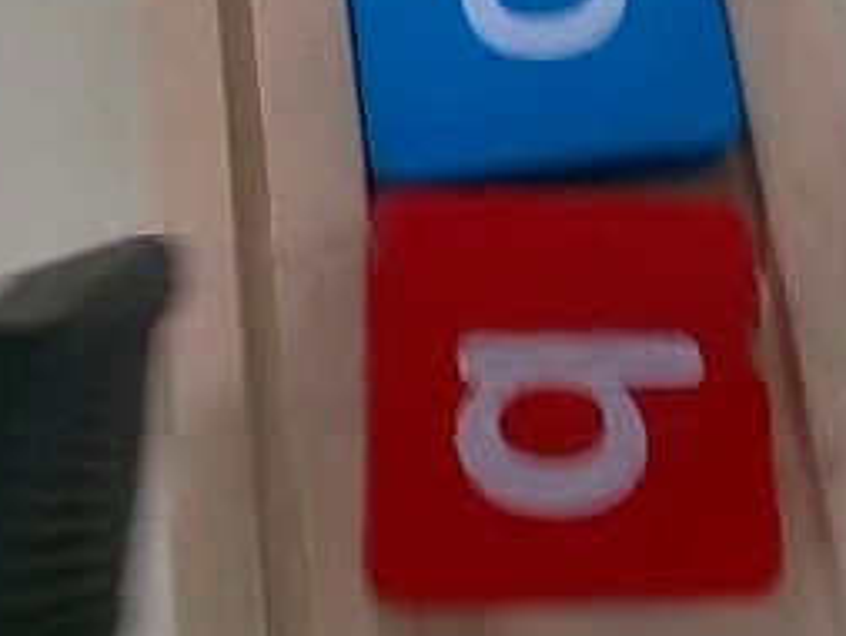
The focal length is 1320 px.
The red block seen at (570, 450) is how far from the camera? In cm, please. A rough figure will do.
Looks like 10 cm.
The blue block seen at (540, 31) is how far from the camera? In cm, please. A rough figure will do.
Looks like 11 cm.
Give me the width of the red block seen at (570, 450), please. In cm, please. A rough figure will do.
That'd be about 3 cm.
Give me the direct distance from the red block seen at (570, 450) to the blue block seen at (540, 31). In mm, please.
About 36 mm apart.
